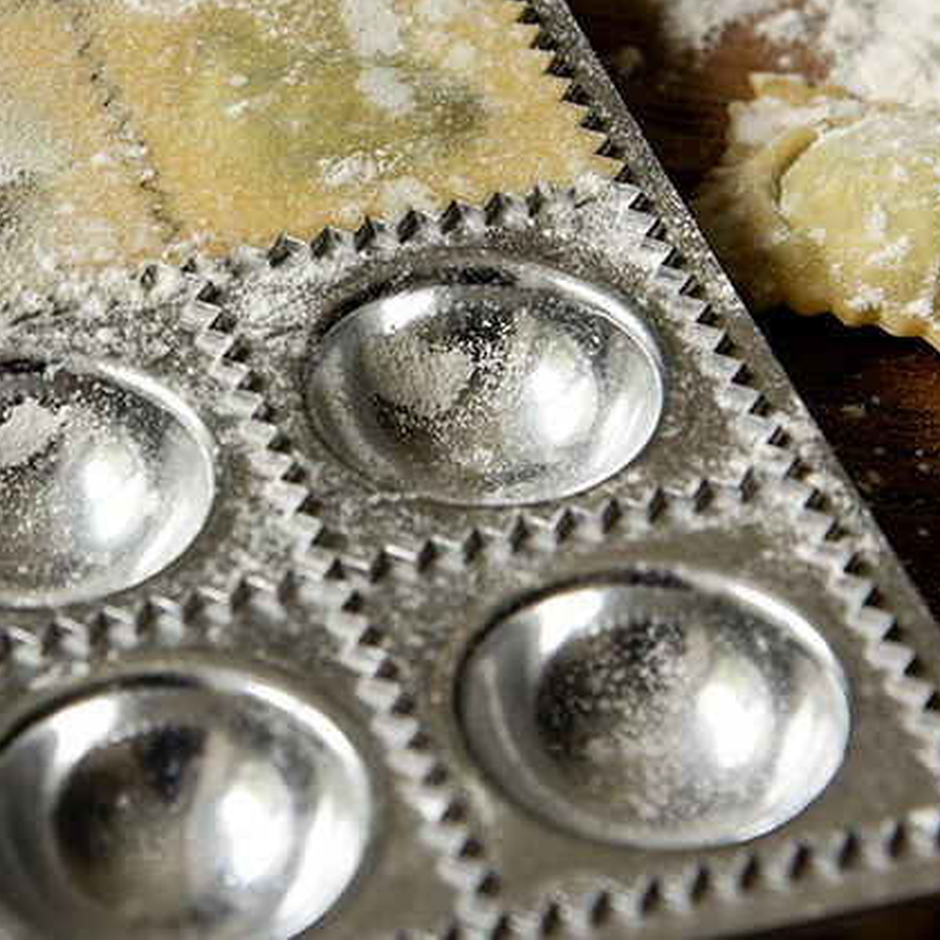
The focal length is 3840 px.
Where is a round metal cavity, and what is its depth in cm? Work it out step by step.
Position in the image: (658, 707)
Edge pixels: (461, 698), (846, 721)
Size in pixels = √((846 − 461)² + (721 − 698)²) = 386 px
Actual size ≈ 3.4 cm
Distance = focal length × actual size / size in pixels = 3840 × 3.4 / 386 = 33.8 cm
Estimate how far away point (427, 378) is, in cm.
36.2
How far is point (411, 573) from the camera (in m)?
0.338
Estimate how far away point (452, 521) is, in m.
0.342
